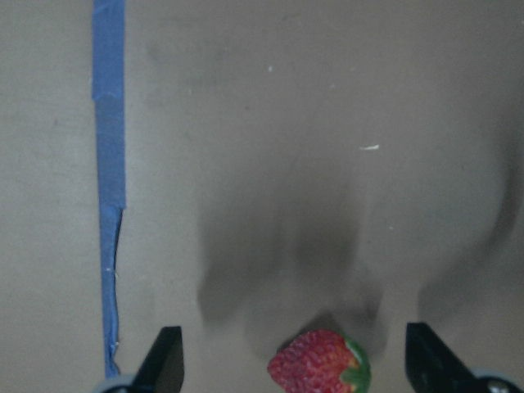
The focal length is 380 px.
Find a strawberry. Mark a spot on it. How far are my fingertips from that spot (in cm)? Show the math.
Where the fingertips would meet: pixel (292, 334), depth ≈ 16.0 cm
Strawberry: pixel (322, 362), depth ≈ 13.7 cm
Ahead = object depth − fingertip depth = 13.7 − 16.0 = -2.3 cm
Right of the fingertips ≈ 0.9 cm
Down from the fingertips ≈ 0.2 cm
Total distance = √(ahead² + right² + down²) = √((-2.3)² + 0.9² + 0.2²) = 2.5 cm
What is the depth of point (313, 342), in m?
0.14
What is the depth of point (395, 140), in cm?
12.9
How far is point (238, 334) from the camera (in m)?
0.16
